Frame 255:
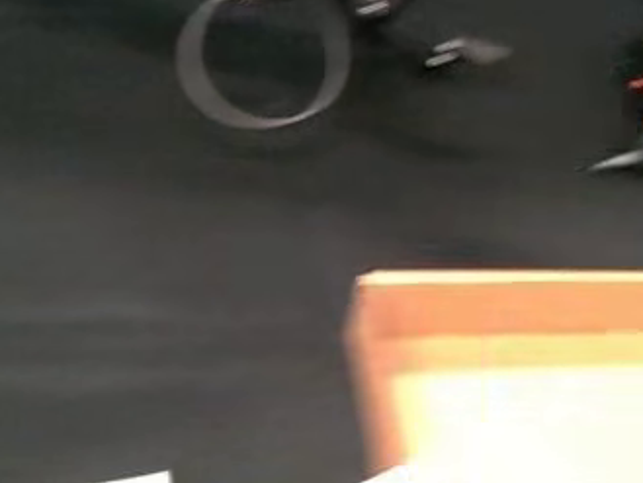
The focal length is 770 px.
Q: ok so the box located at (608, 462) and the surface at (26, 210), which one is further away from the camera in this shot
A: surface at (26, 210)
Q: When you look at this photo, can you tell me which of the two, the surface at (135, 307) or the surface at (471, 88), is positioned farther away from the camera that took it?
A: surface at (471, 88)
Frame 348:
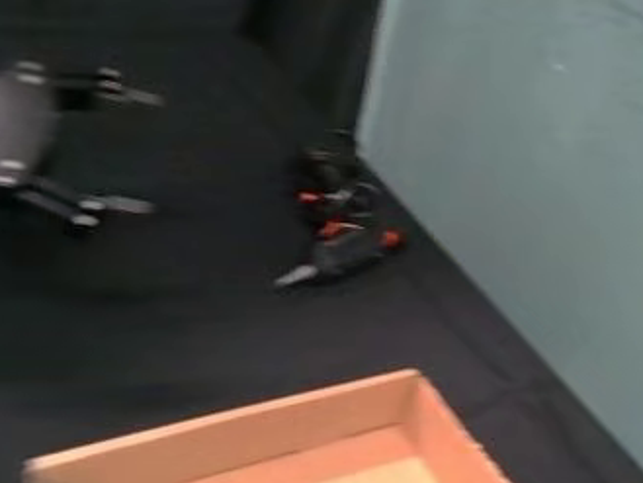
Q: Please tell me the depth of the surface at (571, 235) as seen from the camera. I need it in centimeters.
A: 85.9
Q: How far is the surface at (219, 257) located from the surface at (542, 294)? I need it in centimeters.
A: 50.5
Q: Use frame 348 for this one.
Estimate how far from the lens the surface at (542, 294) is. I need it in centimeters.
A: 90.9
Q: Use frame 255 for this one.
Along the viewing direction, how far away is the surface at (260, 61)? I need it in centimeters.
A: 50.8
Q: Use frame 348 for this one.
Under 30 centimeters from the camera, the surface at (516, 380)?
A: No.
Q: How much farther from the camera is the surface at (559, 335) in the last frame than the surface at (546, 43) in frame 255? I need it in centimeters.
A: 29.4
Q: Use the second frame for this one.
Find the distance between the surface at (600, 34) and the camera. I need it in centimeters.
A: 80.1
